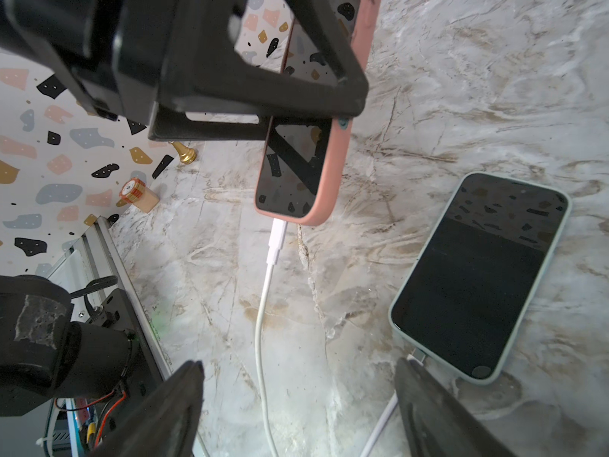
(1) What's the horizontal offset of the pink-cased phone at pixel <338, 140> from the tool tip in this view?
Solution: 15mm right.
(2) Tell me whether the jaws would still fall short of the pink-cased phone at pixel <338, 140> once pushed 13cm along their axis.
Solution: No.
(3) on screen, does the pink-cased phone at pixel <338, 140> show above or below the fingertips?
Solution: Above.
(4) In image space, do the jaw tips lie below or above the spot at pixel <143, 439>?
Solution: Above.
